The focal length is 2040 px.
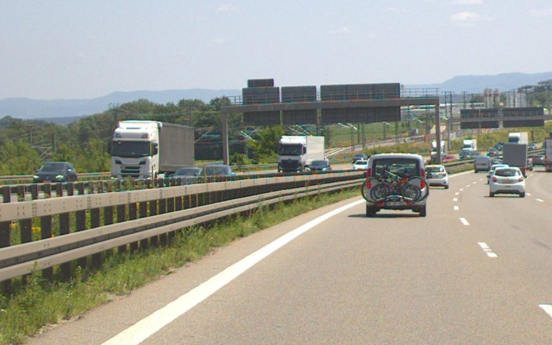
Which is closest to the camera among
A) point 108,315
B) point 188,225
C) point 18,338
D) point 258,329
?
point 18,338

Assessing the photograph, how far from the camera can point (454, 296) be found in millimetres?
23512

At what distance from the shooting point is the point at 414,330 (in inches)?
741

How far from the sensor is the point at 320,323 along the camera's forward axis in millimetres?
19577

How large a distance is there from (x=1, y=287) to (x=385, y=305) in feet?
13.5

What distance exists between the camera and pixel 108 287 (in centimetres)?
2455

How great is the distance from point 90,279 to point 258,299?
346 cm

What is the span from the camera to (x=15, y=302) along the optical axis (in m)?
21.1

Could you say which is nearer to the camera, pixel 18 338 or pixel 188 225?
pixel 18 338

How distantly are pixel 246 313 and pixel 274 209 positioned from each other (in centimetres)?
2732

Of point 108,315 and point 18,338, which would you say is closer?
point 18,338

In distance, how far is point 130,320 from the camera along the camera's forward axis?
63.9 feet

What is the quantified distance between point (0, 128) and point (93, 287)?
37.3 m

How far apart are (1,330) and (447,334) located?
13.2 feet

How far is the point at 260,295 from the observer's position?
2365cm

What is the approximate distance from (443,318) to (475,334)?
1.60m

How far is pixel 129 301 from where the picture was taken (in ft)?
74.4

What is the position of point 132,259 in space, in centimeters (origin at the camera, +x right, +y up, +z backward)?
(-202, -122, -2893)

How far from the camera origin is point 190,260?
99.6 feet

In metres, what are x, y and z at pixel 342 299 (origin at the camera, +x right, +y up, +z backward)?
(0.74, -1.42, -22.95)

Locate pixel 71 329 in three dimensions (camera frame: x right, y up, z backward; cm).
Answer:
(-187, -143, -1881)

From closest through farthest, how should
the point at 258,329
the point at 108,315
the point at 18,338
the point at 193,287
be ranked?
1. the point at 18,338
2. the point at 258,329
3. the point at 108,315
4. the point at 193,287
